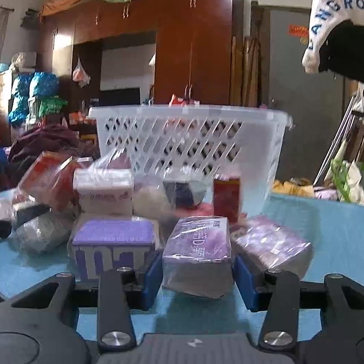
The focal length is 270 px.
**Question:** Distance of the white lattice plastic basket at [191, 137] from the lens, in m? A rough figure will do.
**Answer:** It's about 0.32 m away.

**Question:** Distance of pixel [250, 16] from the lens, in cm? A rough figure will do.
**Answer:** 258 cm, roughly.

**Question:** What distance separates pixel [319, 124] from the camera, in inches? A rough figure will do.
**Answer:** It's about 95 in away.

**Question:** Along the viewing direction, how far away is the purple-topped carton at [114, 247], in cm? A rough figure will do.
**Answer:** 17 cm from the camera.

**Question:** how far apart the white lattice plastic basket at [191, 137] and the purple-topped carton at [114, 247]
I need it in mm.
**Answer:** They're about 185 mm apart.

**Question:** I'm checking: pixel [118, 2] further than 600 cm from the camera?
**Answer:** No.

